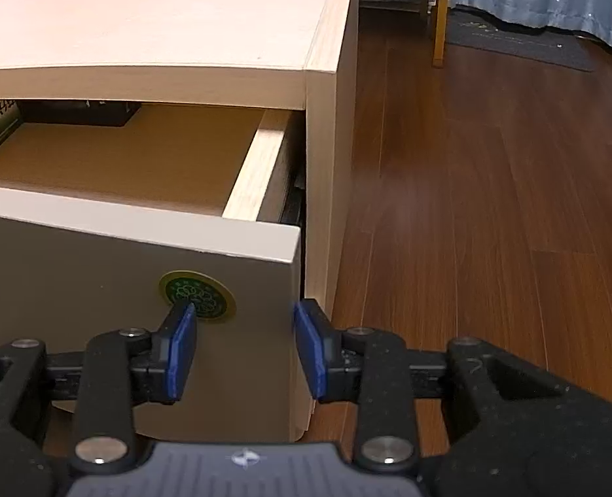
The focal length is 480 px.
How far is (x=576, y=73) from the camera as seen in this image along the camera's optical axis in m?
1.319

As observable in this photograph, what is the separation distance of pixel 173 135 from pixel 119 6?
0.423ft

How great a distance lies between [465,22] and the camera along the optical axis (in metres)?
1.550

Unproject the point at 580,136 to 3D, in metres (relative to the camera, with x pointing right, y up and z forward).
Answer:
(0.689, 0.252, 1.053)

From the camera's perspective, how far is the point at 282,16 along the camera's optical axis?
0.288 meters

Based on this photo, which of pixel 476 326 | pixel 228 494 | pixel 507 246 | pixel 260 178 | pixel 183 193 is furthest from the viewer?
pixel 507 246

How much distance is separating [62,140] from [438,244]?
604 mm

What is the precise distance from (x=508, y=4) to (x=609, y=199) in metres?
0.958

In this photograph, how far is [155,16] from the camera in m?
0.297

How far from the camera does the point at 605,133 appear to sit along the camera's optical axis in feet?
3.511

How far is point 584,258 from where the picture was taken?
768mm

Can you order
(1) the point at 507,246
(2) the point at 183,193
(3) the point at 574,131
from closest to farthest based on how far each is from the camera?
(2) the point at 183,193 → (1) the point at 507,246 → (3) the point at 574,131

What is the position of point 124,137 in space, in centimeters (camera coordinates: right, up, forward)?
(-16.4, 9.9, 41.4)

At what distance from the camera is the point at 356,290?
73.4 cm

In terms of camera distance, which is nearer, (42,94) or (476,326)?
(42,94)

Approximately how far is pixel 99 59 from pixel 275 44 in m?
0.103

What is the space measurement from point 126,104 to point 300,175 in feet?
0.737

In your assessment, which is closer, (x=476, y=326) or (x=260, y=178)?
(x=260, y=178)

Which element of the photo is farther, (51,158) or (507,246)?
(507,246)

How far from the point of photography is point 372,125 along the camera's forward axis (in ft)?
3.485

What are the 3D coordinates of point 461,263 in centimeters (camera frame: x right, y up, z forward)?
(25.4, -2.8, 77.2)

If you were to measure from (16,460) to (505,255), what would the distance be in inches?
32.25

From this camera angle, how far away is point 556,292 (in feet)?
2.364
